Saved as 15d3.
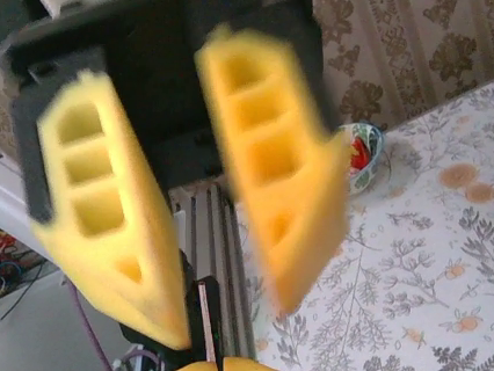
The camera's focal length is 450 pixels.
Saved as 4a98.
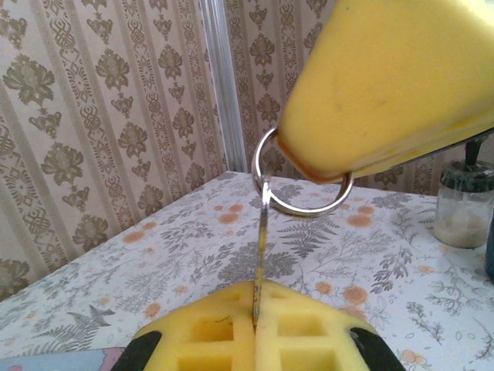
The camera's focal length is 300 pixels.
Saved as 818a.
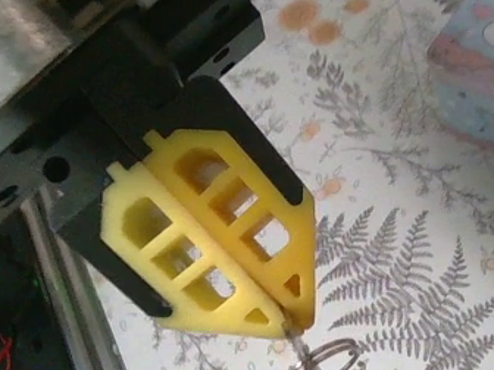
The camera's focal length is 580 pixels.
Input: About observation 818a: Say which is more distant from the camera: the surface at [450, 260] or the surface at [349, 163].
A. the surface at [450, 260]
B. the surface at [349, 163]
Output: B.
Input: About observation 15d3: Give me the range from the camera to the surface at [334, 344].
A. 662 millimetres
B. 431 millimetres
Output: B.
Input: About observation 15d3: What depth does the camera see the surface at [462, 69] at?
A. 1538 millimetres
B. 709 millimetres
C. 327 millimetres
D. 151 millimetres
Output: B.
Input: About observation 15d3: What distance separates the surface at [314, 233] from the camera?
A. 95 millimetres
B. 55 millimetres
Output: A.
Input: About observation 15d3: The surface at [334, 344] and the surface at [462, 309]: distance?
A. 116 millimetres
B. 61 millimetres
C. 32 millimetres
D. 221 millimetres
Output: A.
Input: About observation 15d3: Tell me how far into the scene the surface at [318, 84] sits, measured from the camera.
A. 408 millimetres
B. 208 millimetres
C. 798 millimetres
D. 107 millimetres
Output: D.
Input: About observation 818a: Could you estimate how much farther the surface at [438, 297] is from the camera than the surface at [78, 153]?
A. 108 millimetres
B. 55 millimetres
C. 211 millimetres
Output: C.
